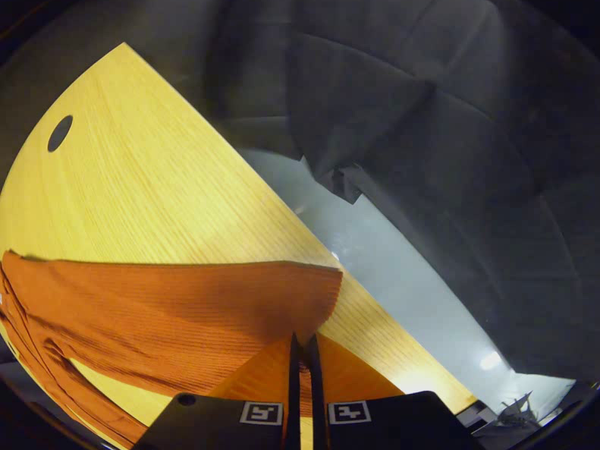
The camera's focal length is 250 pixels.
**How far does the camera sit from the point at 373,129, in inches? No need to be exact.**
About 22 in.

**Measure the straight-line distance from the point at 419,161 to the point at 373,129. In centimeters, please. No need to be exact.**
Looks like 15 cm.

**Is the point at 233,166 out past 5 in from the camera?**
Yes.

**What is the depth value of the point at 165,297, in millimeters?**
Depth: 145 mm.

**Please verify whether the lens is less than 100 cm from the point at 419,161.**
Yes.

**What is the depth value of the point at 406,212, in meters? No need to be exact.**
The depth is 0.74 m.

